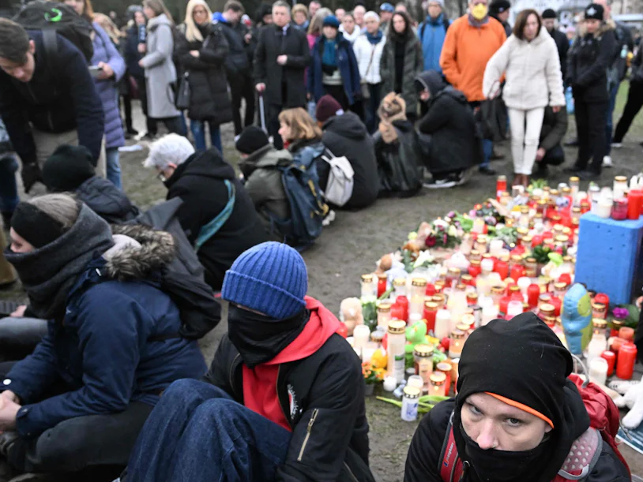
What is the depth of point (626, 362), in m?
3.643
